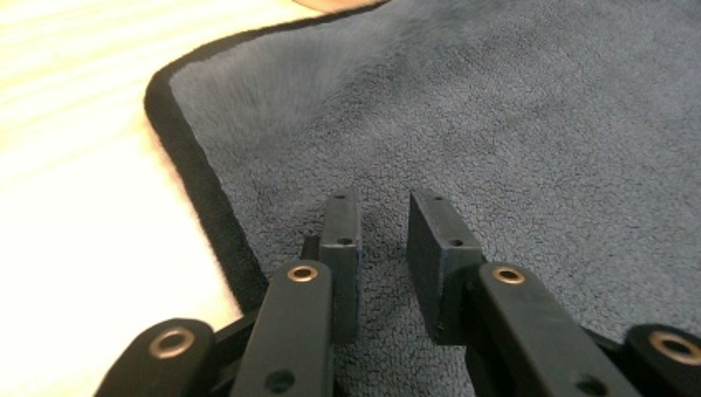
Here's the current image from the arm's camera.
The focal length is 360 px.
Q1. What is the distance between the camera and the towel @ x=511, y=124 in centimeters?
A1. ~14.7 cm

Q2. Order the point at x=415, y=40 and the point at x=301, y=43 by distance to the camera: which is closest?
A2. the point at x=301, y=43

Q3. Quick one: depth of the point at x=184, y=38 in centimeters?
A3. ~14.1 cm

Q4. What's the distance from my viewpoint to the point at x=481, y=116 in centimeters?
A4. ~14.5 cm

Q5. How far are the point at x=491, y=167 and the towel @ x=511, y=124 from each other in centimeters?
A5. ~3.1 cm

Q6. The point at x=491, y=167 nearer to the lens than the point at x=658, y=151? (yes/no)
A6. yes

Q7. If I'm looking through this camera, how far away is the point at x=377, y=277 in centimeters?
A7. ~9.5 cm

